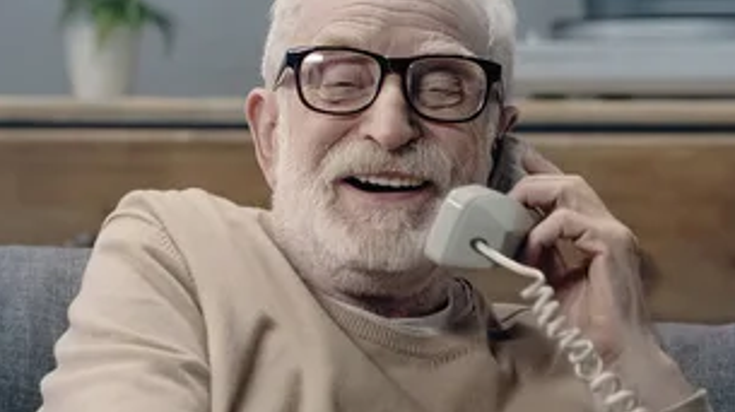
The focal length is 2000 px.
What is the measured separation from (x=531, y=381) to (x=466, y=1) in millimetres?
335

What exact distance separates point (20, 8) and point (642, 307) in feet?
5.83

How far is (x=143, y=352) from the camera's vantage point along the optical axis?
1541mm

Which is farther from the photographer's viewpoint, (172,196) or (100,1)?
(100,1)

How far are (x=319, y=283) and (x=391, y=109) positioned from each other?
0.18 meters

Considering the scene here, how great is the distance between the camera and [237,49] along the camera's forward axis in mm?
3187

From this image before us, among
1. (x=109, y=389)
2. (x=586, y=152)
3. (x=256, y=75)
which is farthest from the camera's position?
(x=256, y=75)

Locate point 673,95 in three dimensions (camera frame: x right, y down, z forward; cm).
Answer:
(41, -15, 270)

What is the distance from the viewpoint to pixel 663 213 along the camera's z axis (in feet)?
8.58

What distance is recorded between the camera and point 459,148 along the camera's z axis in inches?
66.3

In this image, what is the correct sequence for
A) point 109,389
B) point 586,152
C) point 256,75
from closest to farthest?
point 109,389 → point 586,152 → point 256,75

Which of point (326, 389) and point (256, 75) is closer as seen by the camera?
point (326, 389)

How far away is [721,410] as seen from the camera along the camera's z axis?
183cm

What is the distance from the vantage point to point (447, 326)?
5.76 ft

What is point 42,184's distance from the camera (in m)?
2.65

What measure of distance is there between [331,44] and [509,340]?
0.31 m

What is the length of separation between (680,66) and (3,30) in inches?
43.9

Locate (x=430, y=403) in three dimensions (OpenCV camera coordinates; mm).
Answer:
(52, 164, 1668)

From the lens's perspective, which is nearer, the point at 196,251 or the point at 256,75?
the point at 196,251

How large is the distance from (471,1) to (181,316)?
39 cm

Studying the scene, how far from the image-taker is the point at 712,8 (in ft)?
9.98

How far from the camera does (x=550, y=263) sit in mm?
1692

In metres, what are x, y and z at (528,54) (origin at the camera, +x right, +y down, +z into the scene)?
(0.22, -0.20, 2.71)
